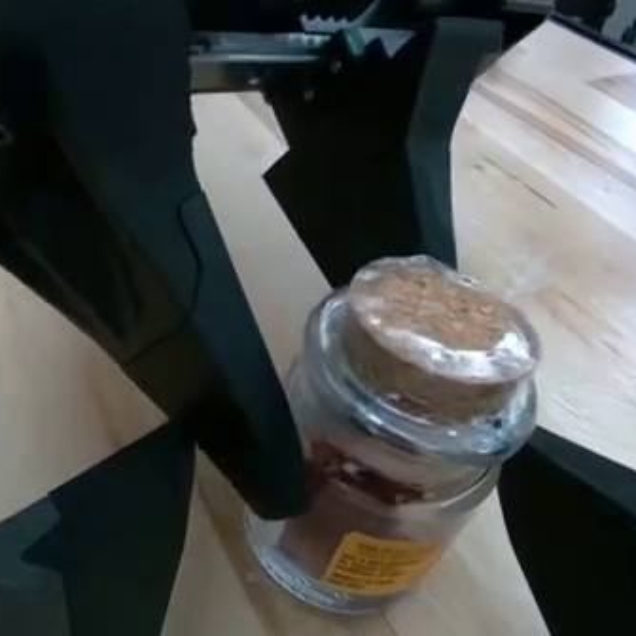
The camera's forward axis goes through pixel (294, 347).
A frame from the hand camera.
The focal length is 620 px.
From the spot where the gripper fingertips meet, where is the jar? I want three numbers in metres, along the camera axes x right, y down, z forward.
(0.007, -0.012, -0.022)

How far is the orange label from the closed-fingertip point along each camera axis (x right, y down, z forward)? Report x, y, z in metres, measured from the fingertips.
(0.004, 0.019, -0.003)

